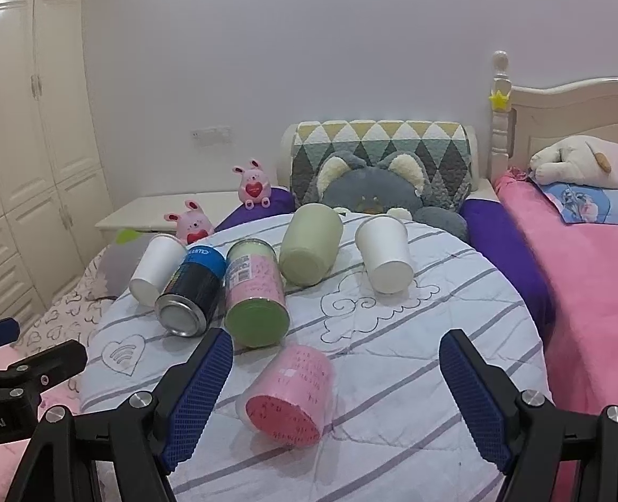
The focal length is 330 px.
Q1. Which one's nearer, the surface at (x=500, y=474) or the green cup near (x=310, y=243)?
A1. Should be the surface at (x=500, y=474).

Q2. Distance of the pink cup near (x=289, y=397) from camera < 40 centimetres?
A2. yes

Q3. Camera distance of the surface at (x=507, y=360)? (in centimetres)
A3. About 25.9 centimetres.

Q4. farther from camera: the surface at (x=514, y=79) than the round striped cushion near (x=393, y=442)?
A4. yes

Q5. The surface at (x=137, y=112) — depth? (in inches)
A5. Estimated at 60.6 inches.

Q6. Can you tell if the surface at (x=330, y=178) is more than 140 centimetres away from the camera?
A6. no

